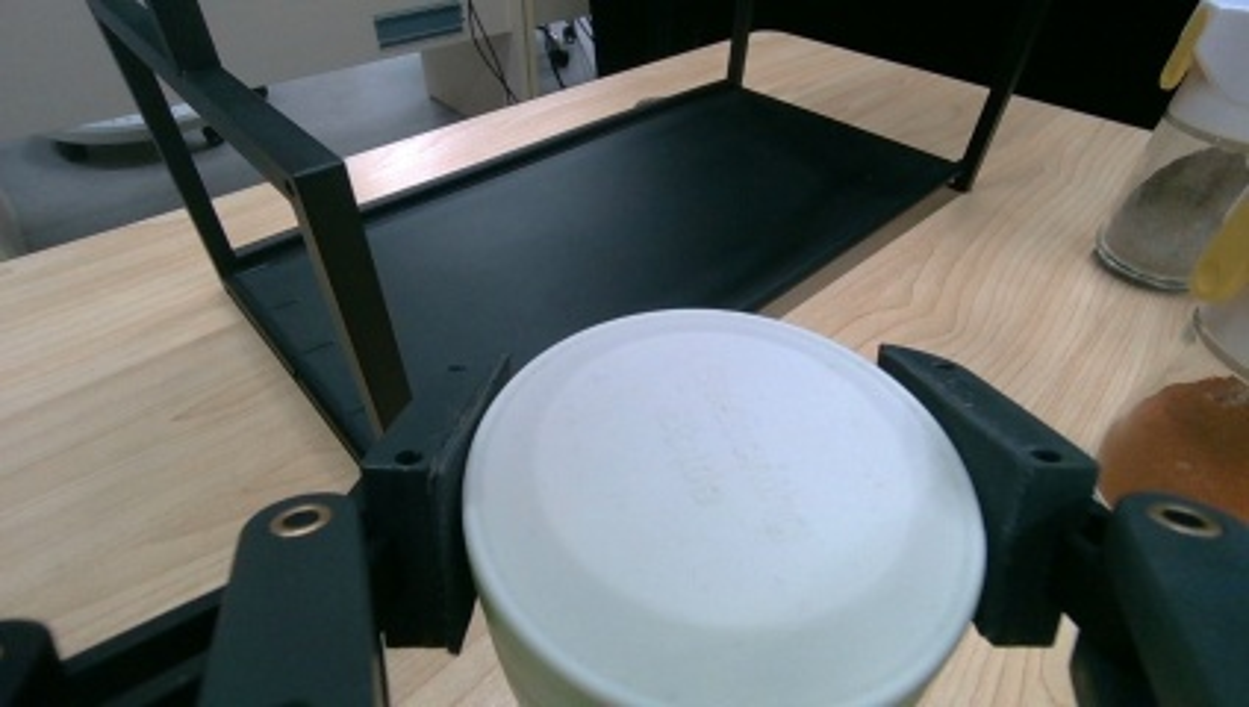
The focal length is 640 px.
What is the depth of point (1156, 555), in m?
0.056
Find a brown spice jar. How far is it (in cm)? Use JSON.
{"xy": [1176, 446], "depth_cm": 20.2}
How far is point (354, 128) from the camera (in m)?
2.066
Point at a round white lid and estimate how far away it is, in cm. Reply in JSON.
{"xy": [726, 531], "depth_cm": 5.9}
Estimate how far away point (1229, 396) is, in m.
0.185
